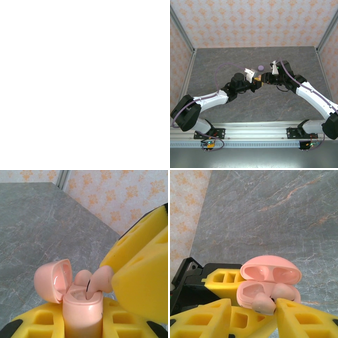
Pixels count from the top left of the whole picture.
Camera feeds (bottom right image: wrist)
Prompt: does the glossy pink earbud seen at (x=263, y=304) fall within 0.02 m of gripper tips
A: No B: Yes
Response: B: Yes

